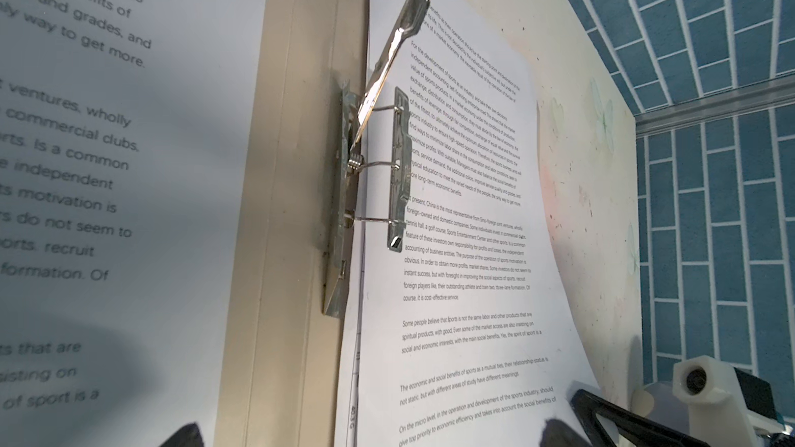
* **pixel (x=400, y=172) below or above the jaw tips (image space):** above
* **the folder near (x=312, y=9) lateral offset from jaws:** 2.5 centimetres to the left
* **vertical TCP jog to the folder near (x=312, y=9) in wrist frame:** 10.4 centimetres up
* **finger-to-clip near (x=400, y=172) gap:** 9.9 centimetres
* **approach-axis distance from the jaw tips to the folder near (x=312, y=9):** 12.3 centimetres
